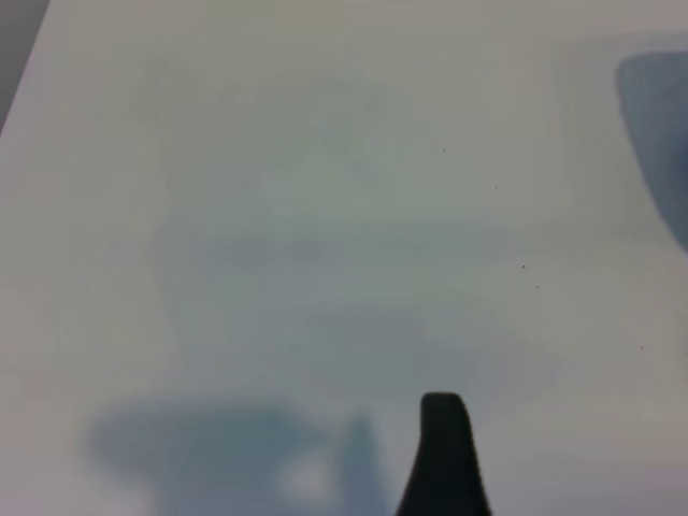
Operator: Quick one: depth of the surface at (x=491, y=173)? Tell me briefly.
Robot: The surface at (x=491, y=173) has a depth from the camera of 35.8 centimetres.
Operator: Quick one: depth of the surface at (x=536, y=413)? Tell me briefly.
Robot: The surface at (x=536, y=413) has a depth from the camera of 27.5 centimetres.
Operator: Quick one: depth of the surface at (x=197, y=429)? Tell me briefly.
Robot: The surface at (x=197, y=429) has a depth from the camera of 27.5 centimetres.
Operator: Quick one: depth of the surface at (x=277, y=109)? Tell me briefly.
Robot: The surface at (x=277, y=109) has a depth from the camera of 38.7 centimetres.
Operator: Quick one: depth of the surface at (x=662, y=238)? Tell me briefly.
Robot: The surface at (x=662, y=238) has a depth from the camera of 33.3 centimetres.
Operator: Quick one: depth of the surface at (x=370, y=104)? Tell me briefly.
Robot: The surface at (x=370, y=104) has a depth from the camera of 39.0 centimetres.
